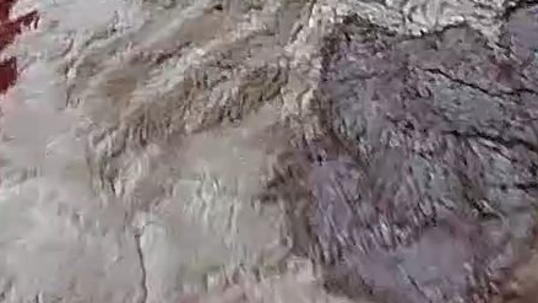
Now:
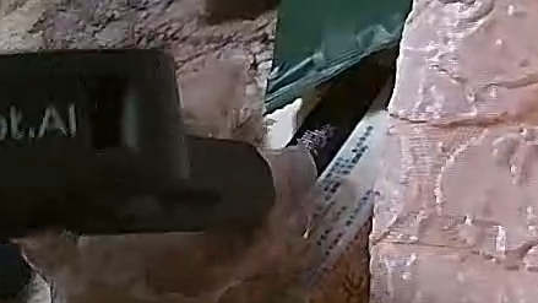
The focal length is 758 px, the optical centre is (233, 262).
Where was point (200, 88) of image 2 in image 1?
out of view
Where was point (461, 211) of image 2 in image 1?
out of view
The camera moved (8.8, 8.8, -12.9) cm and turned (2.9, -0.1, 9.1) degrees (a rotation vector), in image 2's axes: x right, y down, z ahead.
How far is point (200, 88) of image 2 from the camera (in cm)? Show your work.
In image 1: out of view, so can't triangulate
Estimated depth ~ 24.5 cm
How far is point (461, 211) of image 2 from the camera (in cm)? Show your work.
In image 1: out of view, so can't triangulate
Estimated depth ~ 13.8 cm
